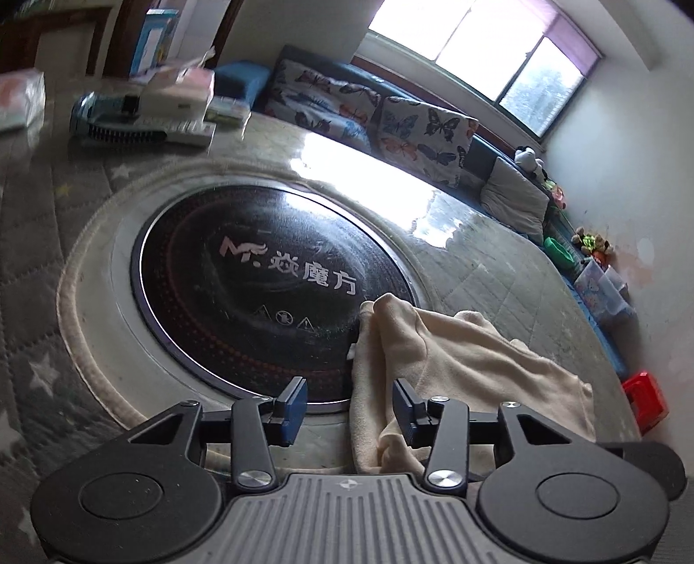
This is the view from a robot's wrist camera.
Operator: Do you have the cream garment in sight? Reply YES or NO.
Robot: YES
Operator: Is the spot at [353, 276] in excess of 220 millimeters from the lens? Reply YES or NO.
Robot: YES
Operator: what depth is the spot at [574, 210] at
Robot: Approximately 2225 millimeters.
Operator: Check whether the camera can see a black round hotplate. Reply YES or NO.
Robot: YES
